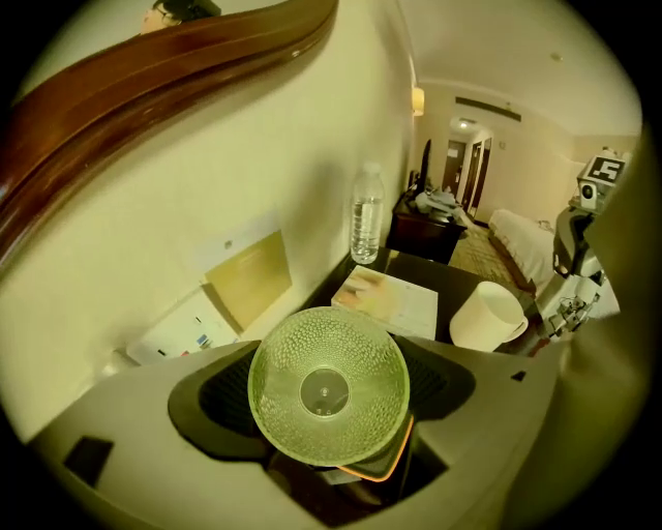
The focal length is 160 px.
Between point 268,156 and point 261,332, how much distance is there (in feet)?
0.728

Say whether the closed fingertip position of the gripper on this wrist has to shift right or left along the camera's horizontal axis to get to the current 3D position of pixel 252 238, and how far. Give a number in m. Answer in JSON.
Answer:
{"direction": "left", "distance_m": 0.086}

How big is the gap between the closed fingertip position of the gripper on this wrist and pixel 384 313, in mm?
161

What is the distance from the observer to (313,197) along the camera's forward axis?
22.7 centimetres

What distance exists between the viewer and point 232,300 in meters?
0.151

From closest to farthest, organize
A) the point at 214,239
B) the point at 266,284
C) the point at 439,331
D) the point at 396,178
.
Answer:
1. the point at 214,239
2. the point at 266,284
3. the point at 439,331
4. the point at 396,178

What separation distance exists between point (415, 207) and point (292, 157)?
117.2 centimetres

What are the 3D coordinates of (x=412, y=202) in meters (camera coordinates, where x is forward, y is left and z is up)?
(1.086, -0.666, 0.466)

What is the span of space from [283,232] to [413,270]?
1.037 feet

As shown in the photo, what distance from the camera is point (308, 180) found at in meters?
0.205

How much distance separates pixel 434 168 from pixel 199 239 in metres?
4.202

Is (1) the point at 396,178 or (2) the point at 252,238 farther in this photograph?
(1) the point at 396,178

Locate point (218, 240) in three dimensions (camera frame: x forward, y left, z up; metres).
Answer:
(0.124, 0.096, 0.019)

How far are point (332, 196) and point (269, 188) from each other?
5.62 inches

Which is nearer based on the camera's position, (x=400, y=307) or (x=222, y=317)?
(x=222, y=317)

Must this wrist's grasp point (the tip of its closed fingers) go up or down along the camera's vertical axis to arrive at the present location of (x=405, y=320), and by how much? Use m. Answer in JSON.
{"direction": "down", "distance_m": 0.041}

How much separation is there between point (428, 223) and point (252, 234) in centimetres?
111.9

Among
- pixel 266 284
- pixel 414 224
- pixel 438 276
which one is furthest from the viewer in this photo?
pixel 414 224

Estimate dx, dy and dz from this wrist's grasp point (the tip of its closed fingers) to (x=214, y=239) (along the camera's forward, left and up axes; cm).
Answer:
(1.0, 10.6, 7.3)

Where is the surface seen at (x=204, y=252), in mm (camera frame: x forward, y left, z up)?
(114, 105, 9)

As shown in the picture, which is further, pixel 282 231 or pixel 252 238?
pixel 282 231

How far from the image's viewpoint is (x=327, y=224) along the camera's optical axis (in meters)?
0.283

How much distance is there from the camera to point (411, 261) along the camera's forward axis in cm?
38.4

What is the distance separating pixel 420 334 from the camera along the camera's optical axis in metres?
0.207

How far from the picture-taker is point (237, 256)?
145mm

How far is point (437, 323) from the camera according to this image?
0.234 metres

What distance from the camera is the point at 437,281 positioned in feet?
1.056
